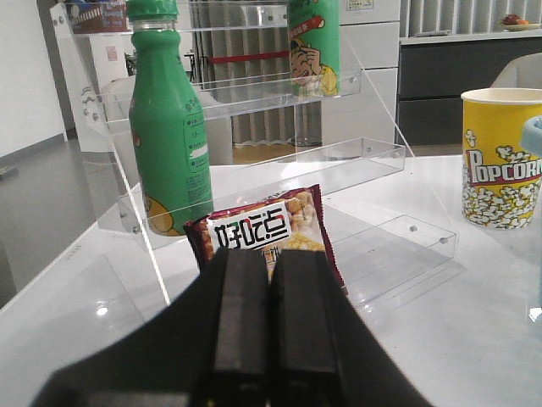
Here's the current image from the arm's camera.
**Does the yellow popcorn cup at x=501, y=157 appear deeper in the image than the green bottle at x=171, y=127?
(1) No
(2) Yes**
(2) Yes

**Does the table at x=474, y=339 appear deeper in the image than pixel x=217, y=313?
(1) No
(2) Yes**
(2) Yes

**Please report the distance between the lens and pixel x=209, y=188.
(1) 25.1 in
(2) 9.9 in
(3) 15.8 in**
(3) 15.8 in

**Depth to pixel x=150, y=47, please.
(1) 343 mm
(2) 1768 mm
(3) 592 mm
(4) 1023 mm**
(1) 343 mm

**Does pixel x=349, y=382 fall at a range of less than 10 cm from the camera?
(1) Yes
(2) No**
(1) Yes

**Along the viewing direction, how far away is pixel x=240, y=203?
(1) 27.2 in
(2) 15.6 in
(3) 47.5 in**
(2) 15.6 in

